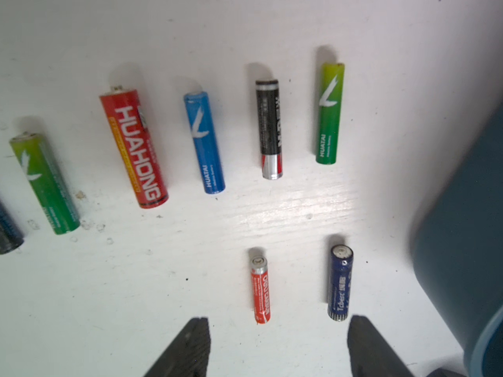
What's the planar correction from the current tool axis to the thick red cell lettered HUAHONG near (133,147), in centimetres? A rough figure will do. 6cm left; 5cm up.
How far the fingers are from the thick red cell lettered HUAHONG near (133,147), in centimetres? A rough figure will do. Approx. 9cm.
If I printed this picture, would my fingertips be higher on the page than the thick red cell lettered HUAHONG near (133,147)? No.
